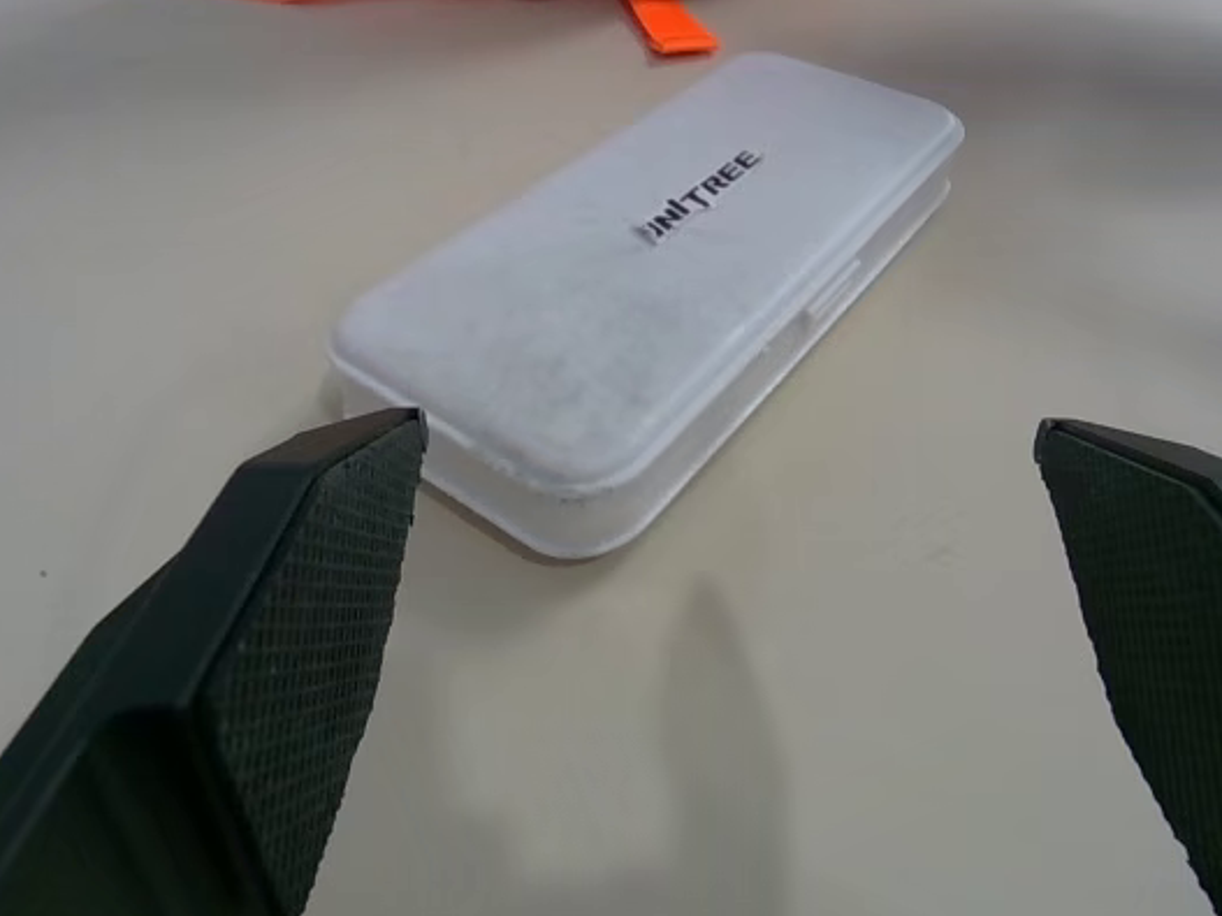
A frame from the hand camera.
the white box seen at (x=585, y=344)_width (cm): 7.6
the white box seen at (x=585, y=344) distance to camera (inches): 7.2
